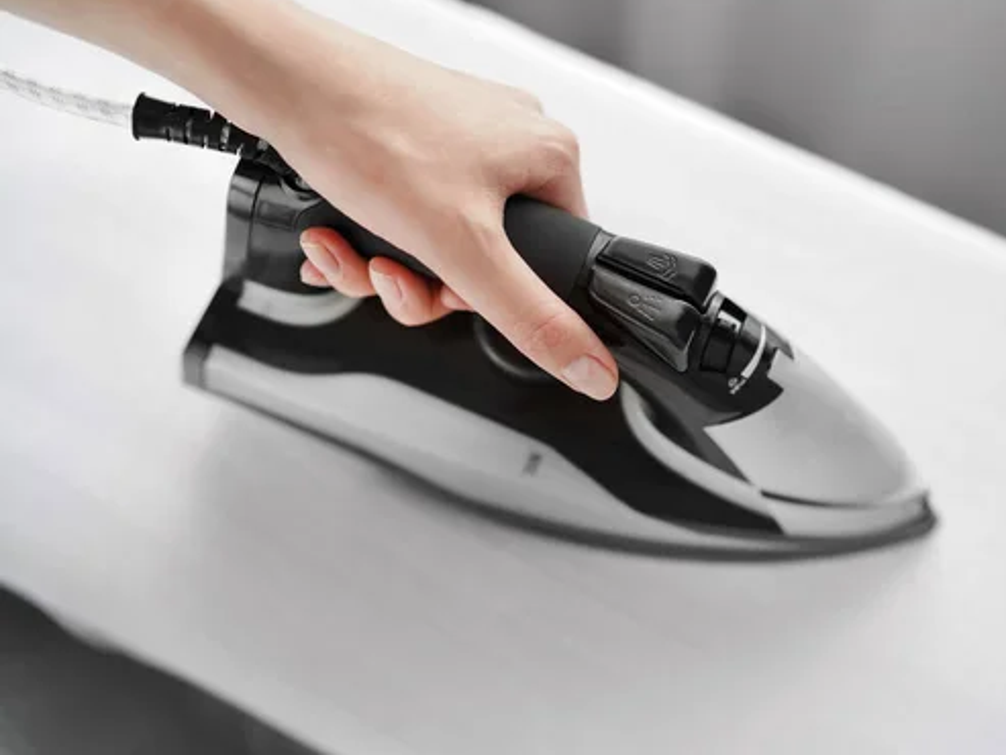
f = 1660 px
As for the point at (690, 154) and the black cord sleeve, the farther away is the point at (690, 154).
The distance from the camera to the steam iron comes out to 61.1 cm.
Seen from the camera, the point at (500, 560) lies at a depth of 60.6 cm.
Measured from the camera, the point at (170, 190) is 67.8 cm away.
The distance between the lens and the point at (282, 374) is 61.8 cm.
